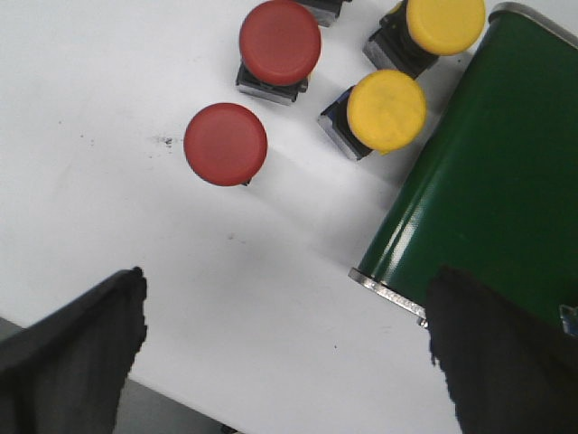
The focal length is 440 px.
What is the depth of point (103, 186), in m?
0.270
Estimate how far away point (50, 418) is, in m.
0.072
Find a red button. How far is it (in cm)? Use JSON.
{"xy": [280, 38], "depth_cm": 20.4}
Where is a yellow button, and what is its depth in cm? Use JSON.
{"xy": [386, 104], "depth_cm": 20.9}
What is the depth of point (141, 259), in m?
0.275
